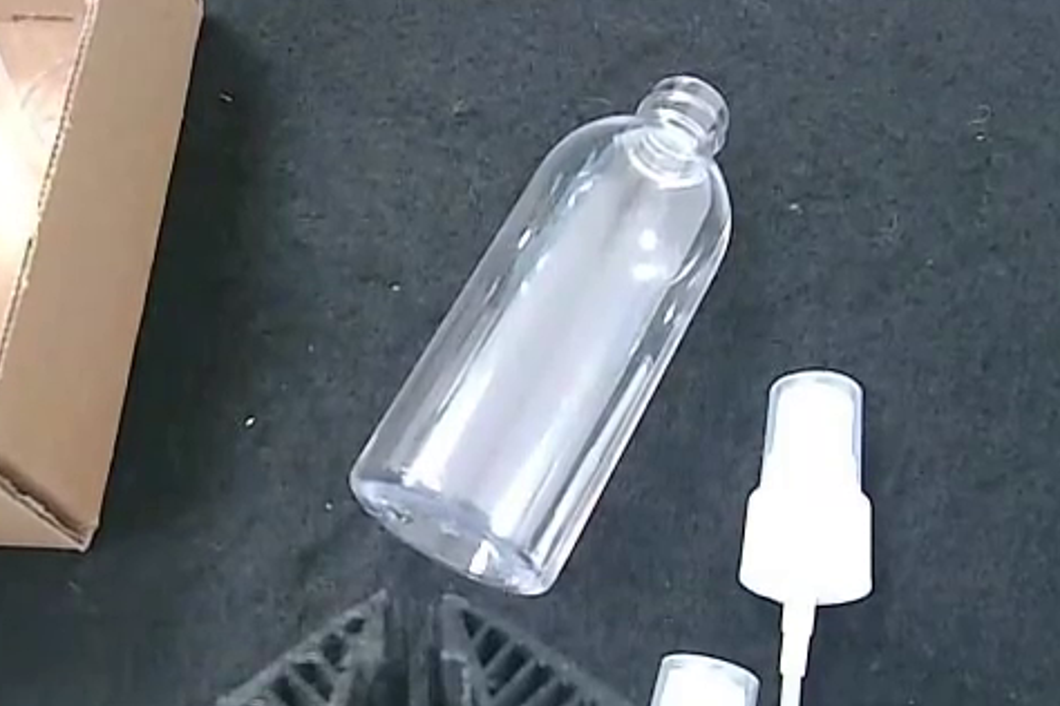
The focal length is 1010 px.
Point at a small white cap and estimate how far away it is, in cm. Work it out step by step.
Location: (808, 508)
Edges: (756, 488), (859, 488)
Span in the image = 859 - 756 = 103 px
True span ≈ 1.9 cm
Distance from the camera = focal length × true span / span in the image = 1010 × 1.9 / 103 = 18.6 cm
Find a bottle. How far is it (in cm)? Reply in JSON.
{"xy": [495, 450], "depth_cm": 18.0}
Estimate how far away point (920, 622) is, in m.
0.192
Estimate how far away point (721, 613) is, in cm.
19.6
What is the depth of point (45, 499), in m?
0.195
